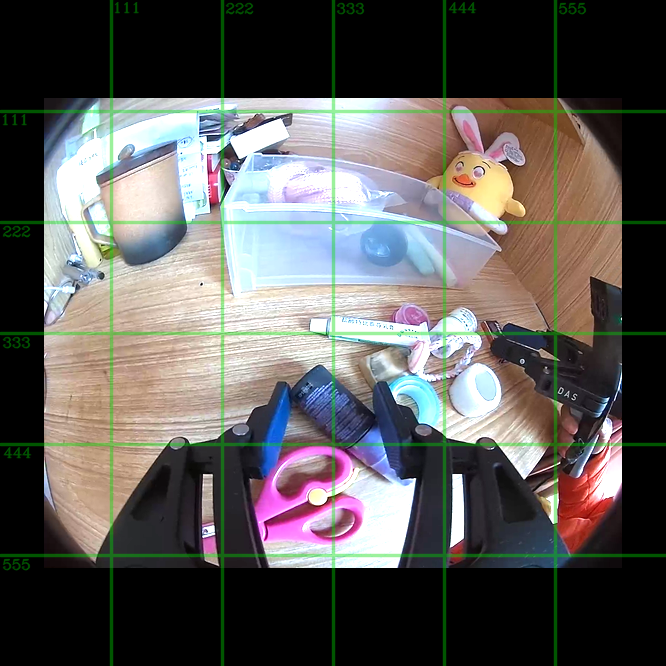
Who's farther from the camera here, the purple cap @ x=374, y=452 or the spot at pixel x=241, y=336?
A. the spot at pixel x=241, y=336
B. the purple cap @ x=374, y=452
A.
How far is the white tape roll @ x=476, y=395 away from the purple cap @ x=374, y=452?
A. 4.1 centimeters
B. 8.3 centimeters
B.
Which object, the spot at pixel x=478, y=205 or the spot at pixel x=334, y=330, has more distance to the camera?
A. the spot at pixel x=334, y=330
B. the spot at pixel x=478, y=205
B.
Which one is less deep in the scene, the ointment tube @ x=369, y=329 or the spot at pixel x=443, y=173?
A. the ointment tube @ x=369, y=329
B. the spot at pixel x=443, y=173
A.
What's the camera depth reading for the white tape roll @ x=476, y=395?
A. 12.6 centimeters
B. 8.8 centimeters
A.
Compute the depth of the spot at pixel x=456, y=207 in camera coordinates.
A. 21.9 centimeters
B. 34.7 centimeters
A.
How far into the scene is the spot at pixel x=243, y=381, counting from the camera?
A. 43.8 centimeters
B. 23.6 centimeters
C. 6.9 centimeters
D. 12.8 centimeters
D.
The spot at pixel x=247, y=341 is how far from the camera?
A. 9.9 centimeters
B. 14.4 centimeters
B.
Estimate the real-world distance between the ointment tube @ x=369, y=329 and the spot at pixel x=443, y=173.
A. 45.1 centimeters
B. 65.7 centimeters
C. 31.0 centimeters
A.
